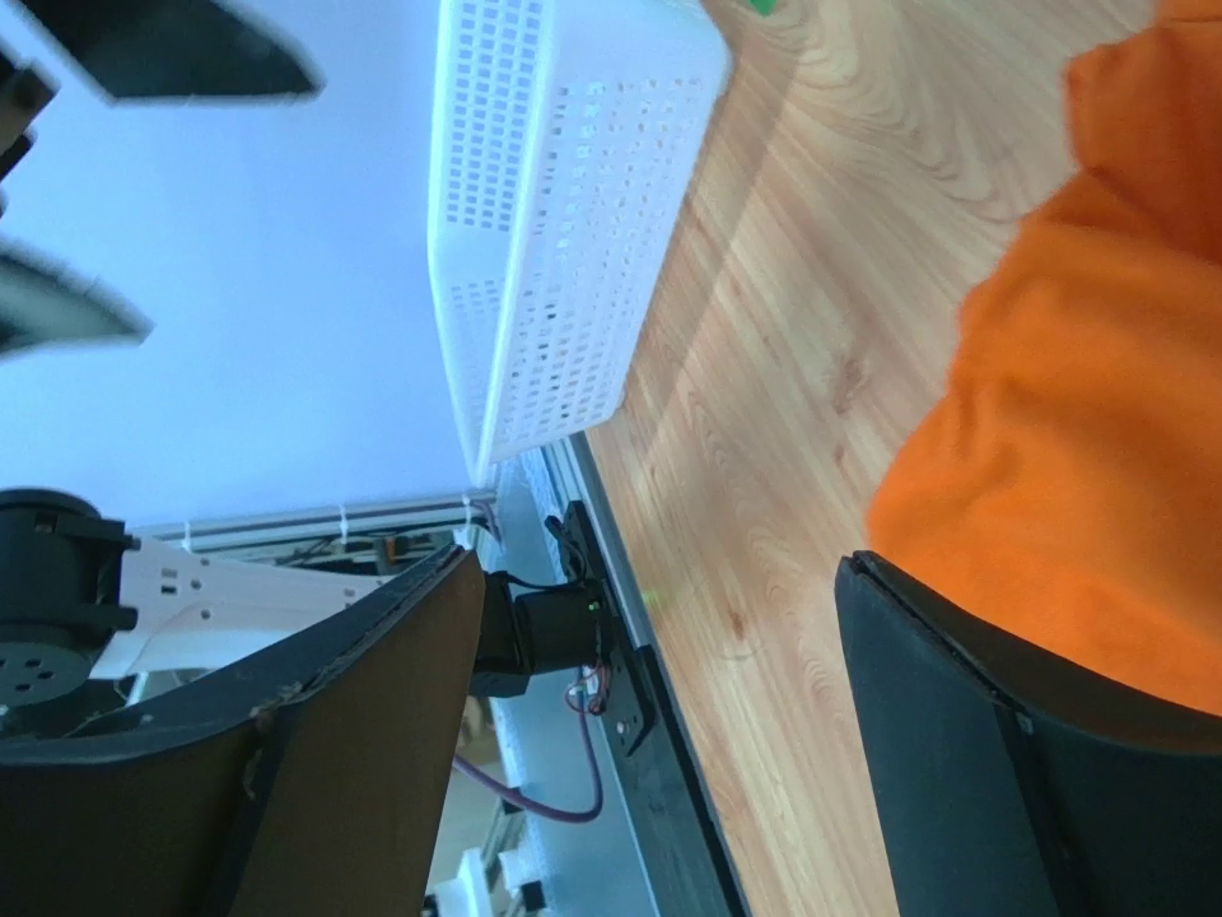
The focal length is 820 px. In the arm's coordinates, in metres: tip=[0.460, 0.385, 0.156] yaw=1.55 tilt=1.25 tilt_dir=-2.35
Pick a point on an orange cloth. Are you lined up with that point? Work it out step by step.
Orange cloth: at (1180, 492)
Going straight down, the gripper lands at: (1029, 499)
Gap right in the image ≈ 0.034 m
Gap up in the image ≈ 0.008 m
Image right, in the arm's axes = (cos(yaw), sin(yaw)) = (cos(1.55), sin(1.55)) = (0.021, 1.000)
Image up, in the arm's axes = (-sin(yaw), cos(yaw)) = (-1.000, 0.021)
Move = gap right × image right + gap up × image up = 0.034 × (0.021, 1.000) + 0.008 × (-1.000, 0.021) = (-0.007, 0.034) m
Target = tip + move = (0.460, 0.385) + (-0.007, 0.034) = (0.453, 0.419) m
Distance to move = √((-0.007)² + 0.034²) = 0.035 m
Lined up (within 0.02 m)? 0.035 ≥ 0.02, so no
